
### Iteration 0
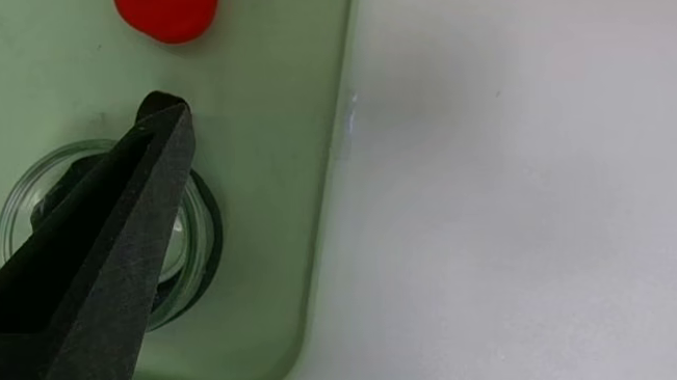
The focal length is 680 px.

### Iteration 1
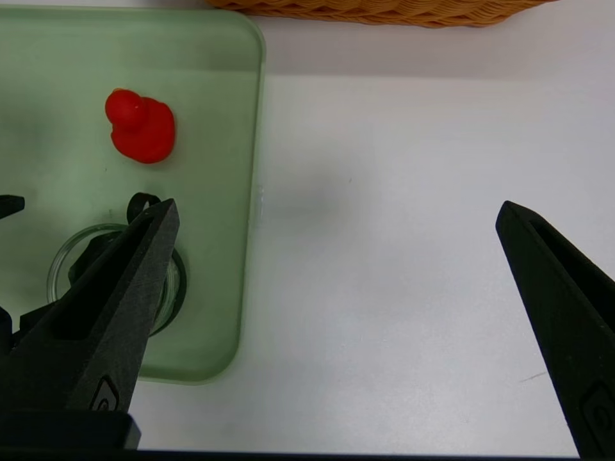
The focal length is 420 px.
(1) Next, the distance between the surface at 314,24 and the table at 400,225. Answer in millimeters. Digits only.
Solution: 166

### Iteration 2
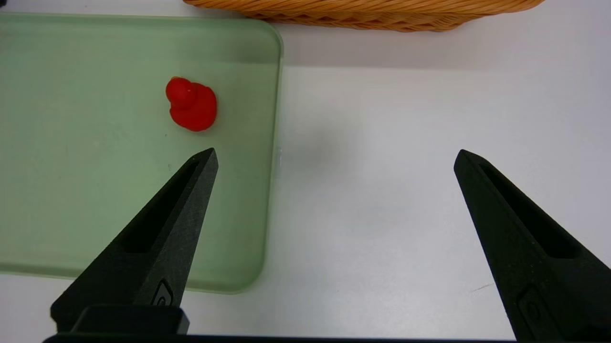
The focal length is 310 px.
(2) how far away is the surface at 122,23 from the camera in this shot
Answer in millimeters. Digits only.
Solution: 329
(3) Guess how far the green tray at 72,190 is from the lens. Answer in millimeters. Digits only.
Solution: 313
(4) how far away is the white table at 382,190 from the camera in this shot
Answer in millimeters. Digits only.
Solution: 298
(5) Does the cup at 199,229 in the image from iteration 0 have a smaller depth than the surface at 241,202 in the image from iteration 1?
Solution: yes
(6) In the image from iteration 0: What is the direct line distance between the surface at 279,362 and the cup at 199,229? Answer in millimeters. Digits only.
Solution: 75
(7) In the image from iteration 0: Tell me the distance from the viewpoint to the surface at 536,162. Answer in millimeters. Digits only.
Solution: 291
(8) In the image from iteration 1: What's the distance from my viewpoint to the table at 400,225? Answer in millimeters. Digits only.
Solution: 297
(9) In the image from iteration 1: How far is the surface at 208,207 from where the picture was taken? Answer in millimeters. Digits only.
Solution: 302
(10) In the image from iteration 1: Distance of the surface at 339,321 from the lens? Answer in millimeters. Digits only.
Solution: 290
